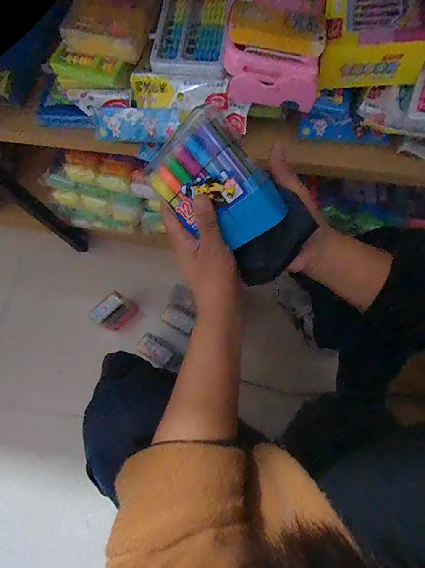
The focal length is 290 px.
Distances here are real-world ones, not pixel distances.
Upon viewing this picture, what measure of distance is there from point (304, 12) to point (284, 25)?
0.03m

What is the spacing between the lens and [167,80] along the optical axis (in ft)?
1.21

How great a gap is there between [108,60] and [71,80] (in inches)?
2.52

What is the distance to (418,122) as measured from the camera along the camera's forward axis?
343 mm

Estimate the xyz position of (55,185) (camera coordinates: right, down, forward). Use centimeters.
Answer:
(-31.8, -20.0, 58.3)

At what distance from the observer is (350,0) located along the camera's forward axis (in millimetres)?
343

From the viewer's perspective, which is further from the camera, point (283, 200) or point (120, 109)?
point (120, 109)

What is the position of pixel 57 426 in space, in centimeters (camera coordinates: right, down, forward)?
(-46.5, 42.5, 86.2)

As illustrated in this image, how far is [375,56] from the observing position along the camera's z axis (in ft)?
1.10

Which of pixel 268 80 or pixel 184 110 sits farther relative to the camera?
pixel 184 110

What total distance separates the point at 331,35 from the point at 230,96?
0.13 m

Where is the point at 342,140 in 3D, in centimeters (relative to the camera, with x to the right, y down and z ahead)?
(18.6, -20.5, 41.3)

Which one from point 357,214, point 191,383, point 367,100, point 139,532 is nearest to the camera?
point 139,532

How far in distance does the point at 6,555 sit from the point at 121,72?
1.09 m

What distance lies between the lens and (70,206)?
2.165ft

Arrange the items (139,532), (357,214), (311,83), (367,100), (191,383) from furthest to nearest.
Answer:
(357,214), (367,100), (311,83), (191,383), (139,532)

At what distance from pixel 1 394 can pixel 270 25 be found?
1.03 metres

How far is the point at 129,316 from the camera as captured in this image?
0.78 m

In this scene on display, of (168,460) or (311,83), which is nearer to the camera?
(168,460)

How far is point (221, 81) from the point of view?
36.1 centimetres

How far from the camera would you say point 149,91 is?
0.38m

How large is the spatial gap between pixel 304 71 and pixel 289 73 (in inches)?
0.69

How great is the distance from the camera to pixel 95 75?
0.40 m
